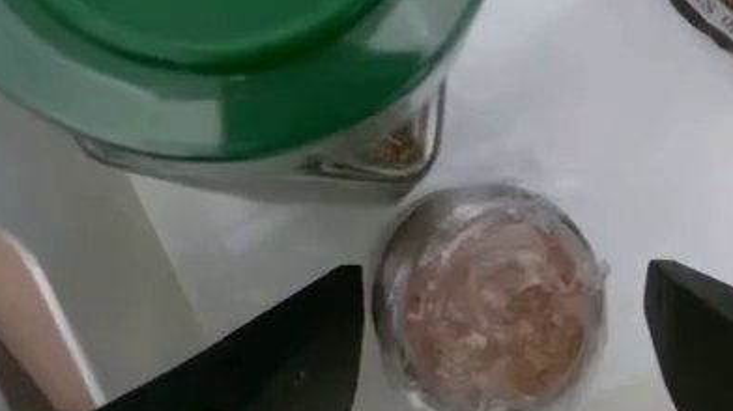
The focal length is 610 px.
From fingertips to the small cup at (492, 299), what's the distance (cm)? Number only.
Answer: 1.8
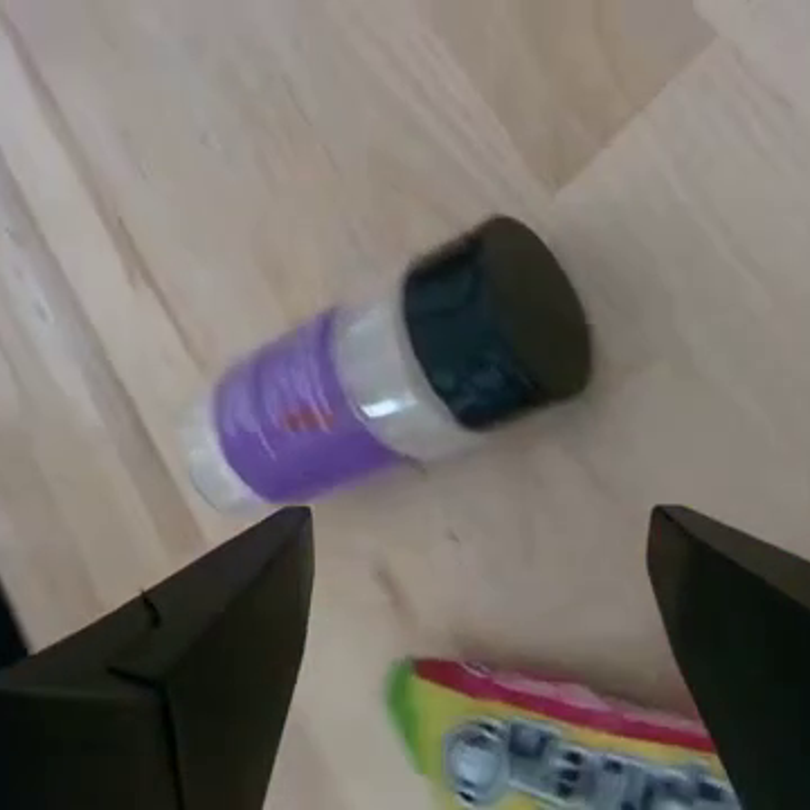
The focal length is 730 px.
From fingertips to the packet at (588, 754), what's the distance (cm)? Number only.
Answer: 9.0
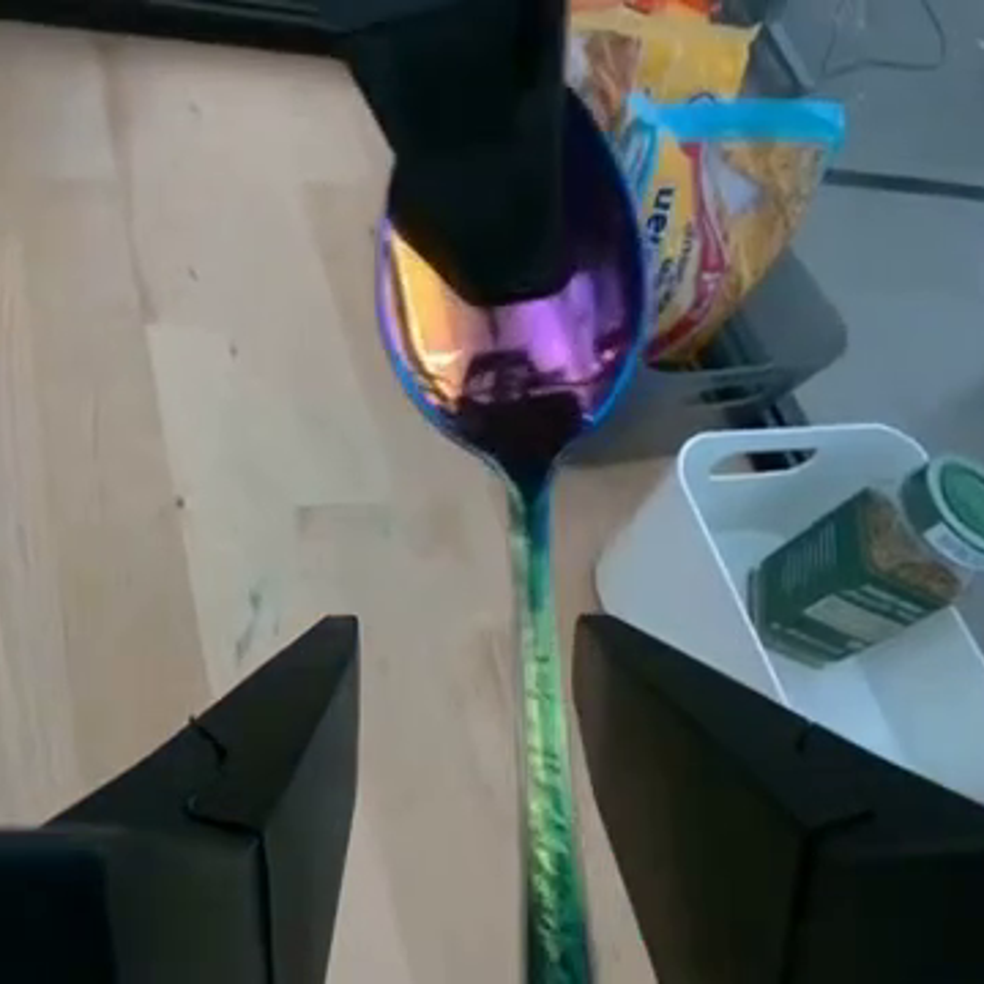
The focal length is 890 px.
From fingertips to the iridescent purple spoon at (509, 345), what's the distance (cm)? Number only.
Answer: 3.9
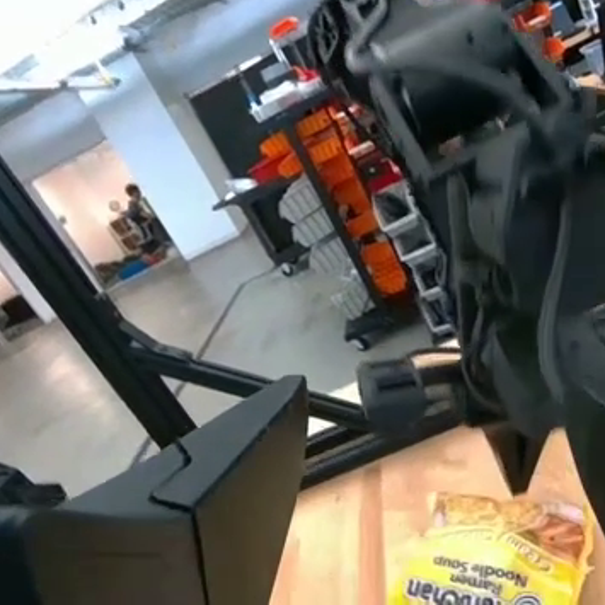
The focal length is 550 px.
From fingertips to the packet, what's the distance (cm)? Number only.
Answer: 36.5
